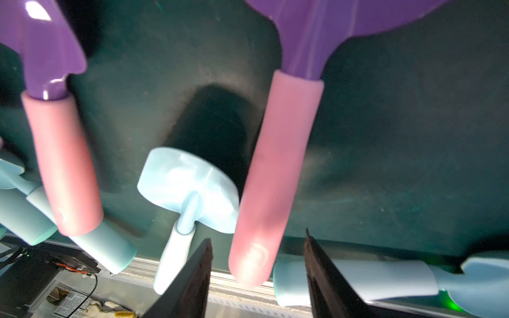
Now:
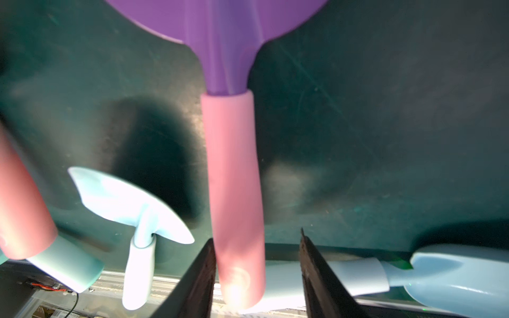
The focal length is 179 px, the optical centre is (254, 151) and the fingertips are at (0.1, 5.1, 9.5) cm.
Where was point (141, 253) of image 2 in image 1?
[181, 239]
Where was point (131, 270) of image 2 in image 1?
[168, 256]
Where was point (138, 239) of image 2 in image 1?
[182, 226]
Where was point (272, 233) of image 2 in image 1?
[316, 228]
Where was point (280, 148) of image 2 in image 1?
[351, 142]
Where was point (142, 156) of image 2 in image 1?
[205, 143]
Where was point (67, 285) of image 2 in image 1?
[102, 266]
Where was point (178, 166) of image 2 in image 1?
[238, 156]
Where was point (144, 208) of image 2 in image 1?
[192, 195]
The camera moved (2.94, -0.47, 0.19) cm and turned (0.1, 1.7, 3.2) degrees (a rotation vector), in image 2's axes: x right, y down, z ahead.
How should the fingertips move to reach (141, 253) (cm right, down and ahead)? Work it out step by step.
Same point in image 1: (181, 239)
Lens distortion: small
Without the rotation = (181, 239) rotated by (-0.1, -1.7, -3.2) degrees = (180, 245)
Disparity in x = 180 − 141 = 39 px
Pixels from centre = 180 − 254 = -74 px
Depth = (focal length × move right − pixels from centre × move ahead) / disparity = (179 × 2.94 − (-74) × 0.19) / 39 = (526.26 − (-14.06)) / 39 = 540.32 / 39 = 13.9 cm
Right of the camera ≈ -8.9 cm
Down from the camera ≈ 7.5 cm
From the fingertips = (right, down, depth) − fingertips = (-8.9, 7.5, 13.9) − (0.1, 5.1, 9.5) = (-9.0, 2.4, 4.4) cm
Between the fingers? no
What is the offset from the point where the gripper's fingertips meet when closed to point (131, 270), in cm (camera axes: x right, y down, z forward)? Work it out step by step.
Same point in image 1: (168, 256)
Lens distortion: small
Without the rotation = (168, 256) rotated by (-0.1, -1.7, -3.2) degrees = (167, 263)
Disparity in x = 167 − 131 = 36 px
Pixels from centre = 167 − 254 = -87 px
Depth = (focal length × move right − pixels from centre × move ahead) / disparity = (179 × 2.94 − (-87) × 0.19) / 36 = (526.26 − (-16.53)) / 36 = 542.79 / 36 = 15.1 cm
Right of the camera ≈ -10.4 cm
Down from the camera ≈ 9.4 cm
From the fingertips = (right, down, depth) − fingertips = (-10.4, 9.4, 15.1) − (0.1, 5.1, 9.5) = (-10.5, 4.3, 5.6) cm
Between the fingers? no
